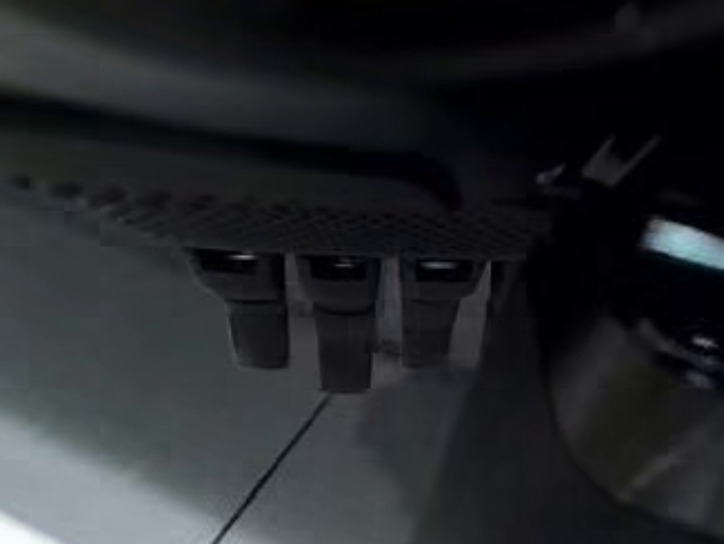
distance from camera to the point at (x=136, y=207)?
The depth of the point at (x=136, y=207) is 7.3 cm.
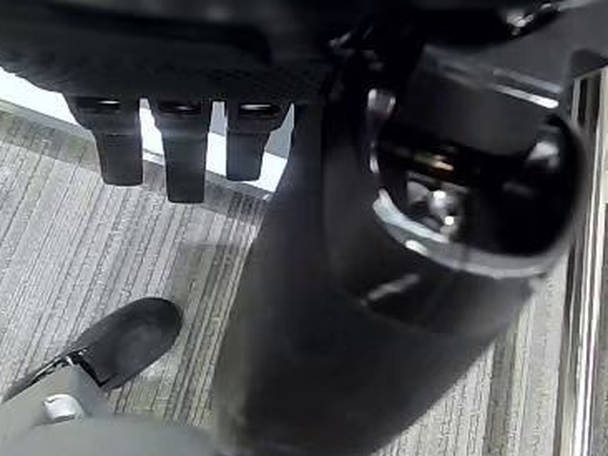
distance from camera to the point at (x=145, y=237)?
The depth of the point at (x=145, y=237) is 55.3 cm.
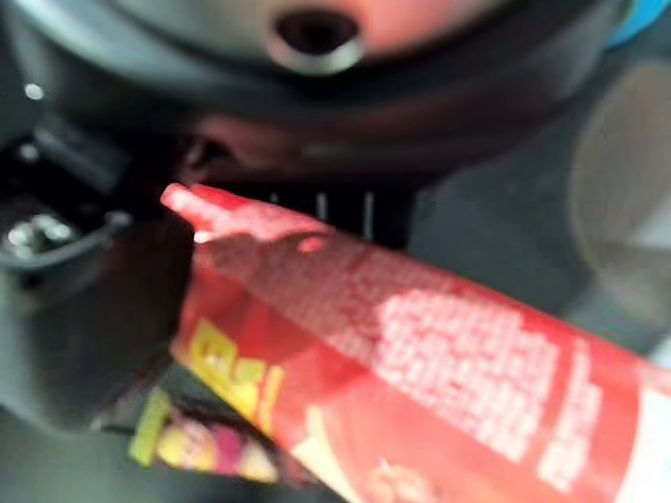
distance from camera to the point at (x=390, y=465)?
The depth of the point at (x=390, y=465) is 6.1 cm.
